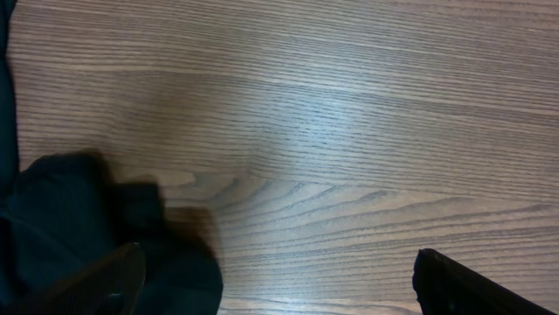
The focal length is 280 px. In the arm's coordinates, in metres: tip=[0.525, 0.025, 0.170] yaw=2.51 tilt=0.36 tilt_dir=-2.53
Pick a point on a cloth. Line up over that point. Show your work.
Cloth: at (72, 214)
Going straight down, the gripper lands at: (257, 173)
Offset right in the image ≈ -0.147 m
Offset up in the image ≈ -0.027 m
Image right, in the arm's axes = (cos(yaw), sin(yaw)) = (cos(2.51), sin(2.51)) = (-0.807, 0.590)
Image up, in the arm's axes = (-sin(yaw), cos(yaw)) = (-0.590, -0.807)
Move = offset right · image right + offset up · image up = -0.147 · (-0.807, 0.590) + (-0.027) · (-0.590, -0.807) = (0.135, -0.065) m
New position = tip + move = (0.525, 0.025) + (0.135, -0.065) = (0.660, -0.040) m
Length of the move = √(0.135² + (-0.065)²) = 0.150 m
Lined up to begin with (within 0.02 m)? 0.150 ≥ 0.02, so no
